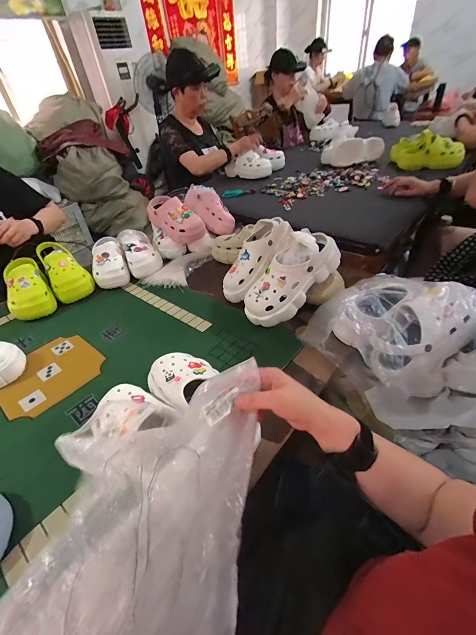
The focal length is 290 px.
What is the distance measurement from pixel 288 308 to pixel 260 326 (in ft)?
0.29

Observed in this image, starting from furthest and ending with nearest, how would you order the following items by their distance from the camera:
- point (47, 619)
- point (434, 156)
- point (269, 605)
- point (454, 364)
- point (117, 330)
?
point (434, 156) → point (117, 330) → point (454, 364) → point (269, 605) → point (47, 619)

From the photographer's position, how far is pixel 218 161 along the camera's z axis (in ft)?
4.85

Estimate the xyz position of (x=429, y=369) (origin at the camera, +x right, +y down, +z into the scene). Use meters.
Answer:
(0.387, 0.105, 0.585)

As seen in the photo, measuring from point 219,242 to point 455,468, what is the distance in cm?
88.9

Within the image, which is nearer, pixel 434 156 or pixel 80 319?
pixel 80 319

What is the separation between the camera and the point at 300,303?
711 millimetres

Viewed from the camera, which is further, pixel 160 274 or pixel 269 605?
pixel 160 274

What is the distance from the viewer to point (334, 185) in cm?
139.0

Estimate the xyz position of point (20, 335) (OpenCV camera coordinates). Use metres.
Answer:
(-0.613, 0.049, 0.814)

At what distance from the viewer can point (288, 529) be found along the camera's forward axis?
1.566 ft

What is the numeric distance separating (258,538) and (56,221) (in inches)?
51.78

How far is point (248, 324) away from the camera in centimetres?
76.5

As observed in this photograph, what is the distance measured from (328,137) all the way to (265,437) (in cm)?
223.4

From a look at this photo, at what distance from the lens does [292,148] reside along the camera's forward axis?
2.29 m

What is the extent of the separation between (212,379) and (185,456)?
0.11m

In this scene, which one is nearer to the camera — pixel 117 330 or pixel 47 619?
pixel 47 619

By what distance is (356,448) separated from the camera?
37.9cm

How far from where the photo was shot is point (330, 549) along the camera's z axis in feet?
1.50

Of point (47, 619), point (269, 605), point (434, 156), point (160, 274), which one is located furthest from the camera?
point (434, 156)

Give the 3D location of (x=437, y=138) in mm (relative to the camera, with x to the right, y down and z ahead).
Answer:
(938, -843, 1365)

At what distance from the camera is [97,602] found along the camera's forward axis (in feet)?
0.91

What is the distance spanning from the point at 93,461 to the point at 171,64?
1922mm
